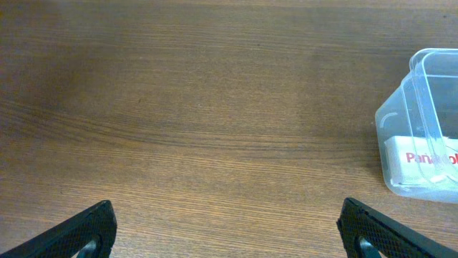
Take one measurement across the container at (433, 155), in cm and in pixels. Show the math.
Physical span ≈ 15.9 cm
Edge pixels: (416, 53), (416, 198)
Apparent span = 198 - 53 = 145 px
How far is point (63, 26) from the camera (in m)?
0.430
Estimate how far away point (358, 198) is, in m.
0.267
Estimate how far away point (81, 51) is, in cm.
39.7
